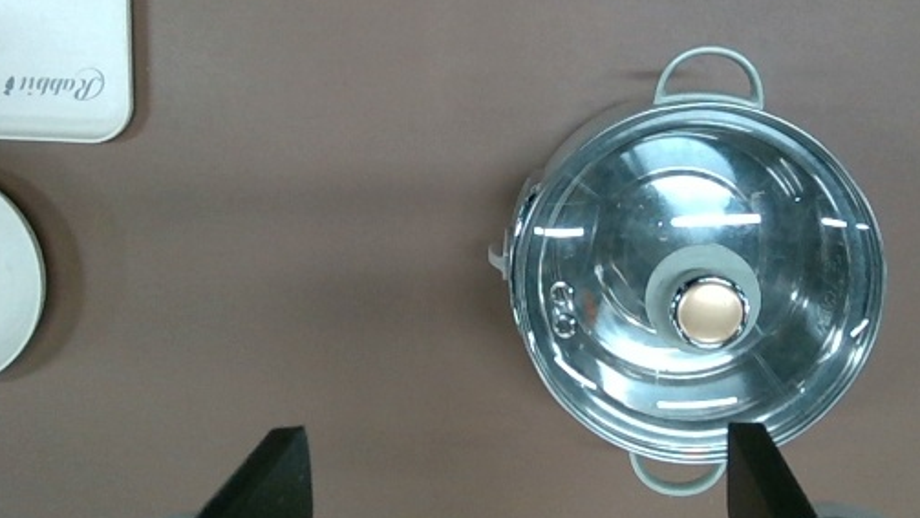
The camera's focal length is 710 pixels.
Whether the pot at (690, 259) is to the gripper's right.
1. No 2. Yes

2

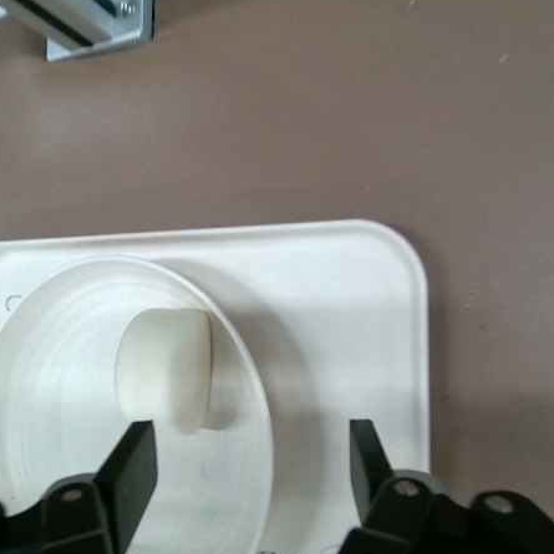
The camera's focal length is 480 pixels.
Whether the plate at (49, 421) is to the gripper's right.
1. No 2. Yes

1

